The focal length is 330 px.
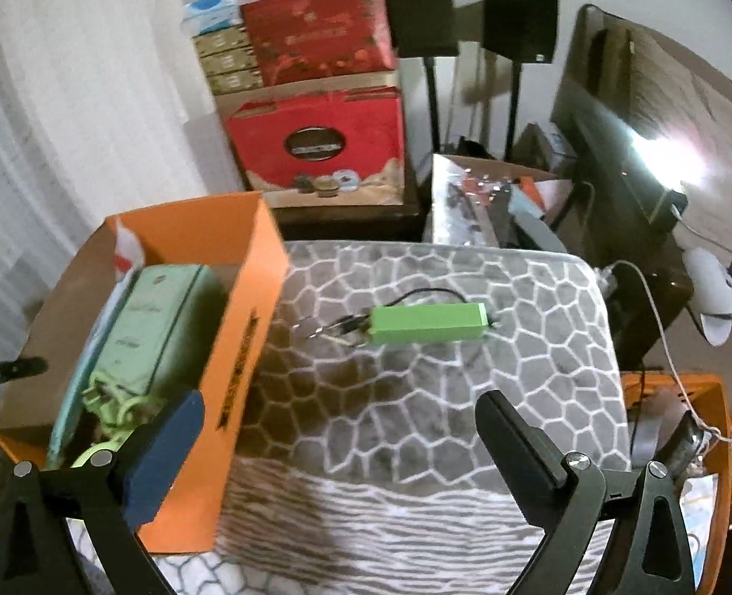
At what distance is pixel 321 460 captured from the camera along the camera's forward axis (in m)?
0.224

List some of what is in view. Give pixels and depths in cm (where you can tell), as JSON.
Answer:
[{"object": "orange box", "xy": [242, 340], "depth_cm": 23.1}, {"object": "grey cushion", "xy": [455, 410], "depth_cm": 24.1}, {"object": "green power bank", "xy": [426, 322], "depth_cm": 26.4}, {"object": "dark screen", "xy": [615, 153]}, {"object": "silver box", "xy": [466, 201], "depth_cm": 63.9}]

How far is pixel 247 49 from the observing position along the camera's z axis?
50.1cm

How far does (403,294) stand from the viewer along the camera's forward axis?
31.2 cm

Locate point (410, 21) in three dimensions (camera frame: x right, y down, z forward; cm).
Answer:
(10.5, -56.1, 49.0)

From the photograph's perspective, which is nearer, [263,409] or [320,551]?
[320,551]

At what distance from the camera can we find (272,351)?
0.286 meters

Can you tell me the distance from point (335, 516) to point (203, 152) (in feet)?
2.334

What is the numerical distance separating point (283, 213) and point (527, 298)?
0.569 meters

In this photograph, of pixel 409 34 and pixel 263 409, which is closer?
pixel 263 409

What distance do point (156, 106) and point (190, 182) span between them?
0.164m

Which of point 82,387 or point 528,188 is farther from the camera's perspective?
point 528,188

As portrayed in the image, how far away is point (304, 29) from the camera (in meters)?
0.459

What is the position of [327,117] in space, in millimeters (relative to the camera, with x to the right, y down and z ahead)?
(-64, -324, 524)

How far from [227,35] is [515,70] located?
70.4 cm

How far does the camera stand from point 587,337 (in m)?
0.264

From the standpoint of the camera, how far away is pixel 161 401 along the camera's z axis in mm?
189

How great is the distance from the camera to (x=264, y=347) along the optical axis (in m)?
0.289
